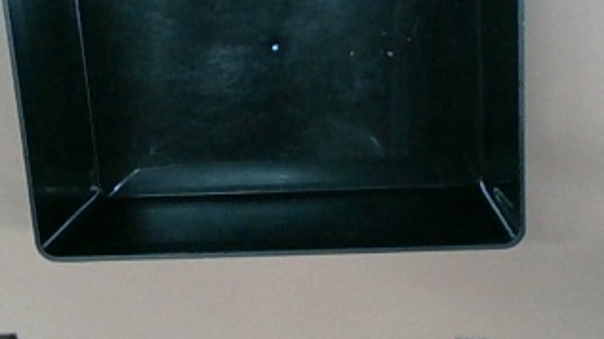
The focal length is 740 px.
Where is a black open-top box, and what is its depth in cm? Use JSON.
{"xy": [269, 59], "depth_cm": 55.7}
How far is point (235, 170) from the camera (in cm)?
57.3
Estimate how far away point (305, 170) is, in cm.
56.9
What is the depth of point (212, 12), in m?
0.554
